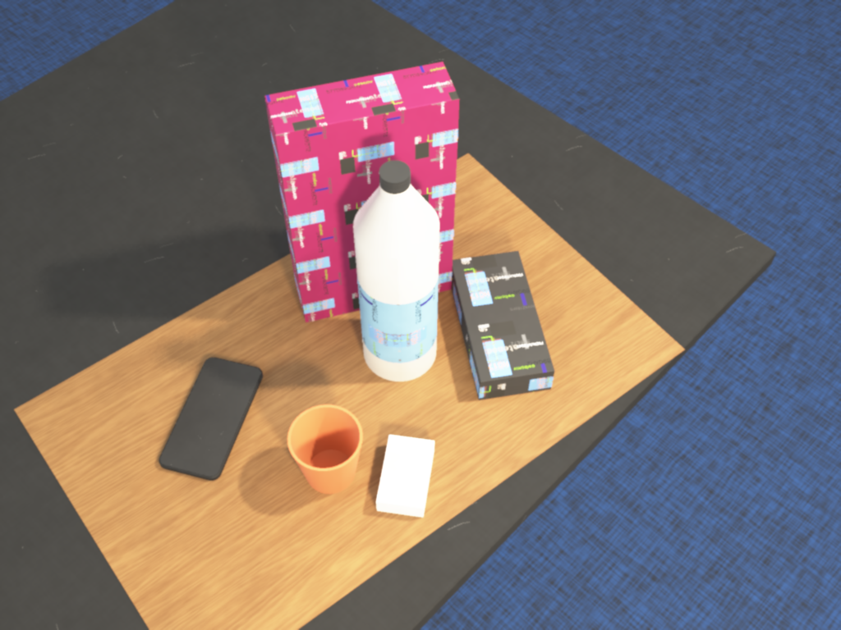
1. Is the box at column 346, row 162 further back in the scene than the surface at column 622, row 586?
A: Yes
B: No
B
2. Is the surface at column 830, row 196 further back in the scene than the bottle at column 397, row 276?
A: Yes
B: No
A
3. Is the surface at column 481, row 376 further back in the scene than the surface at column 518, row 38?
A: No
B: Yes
A
